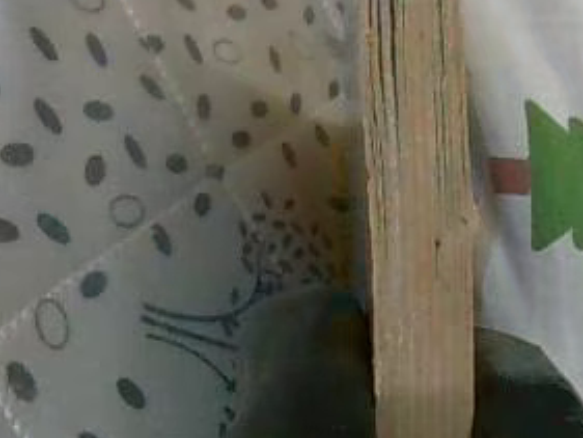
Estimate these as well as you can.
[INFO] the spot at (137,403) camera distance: 17 cm
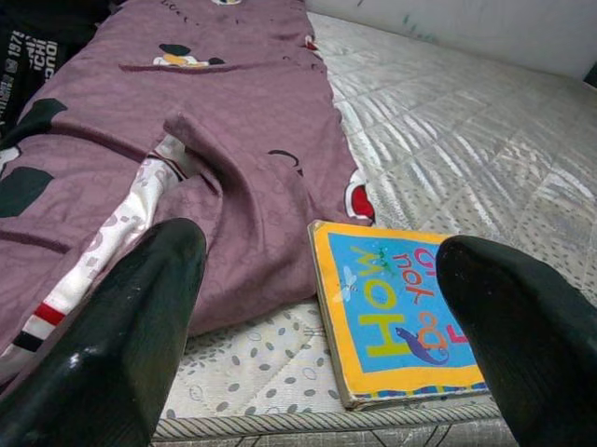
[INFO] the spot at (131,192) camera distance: 29 cm
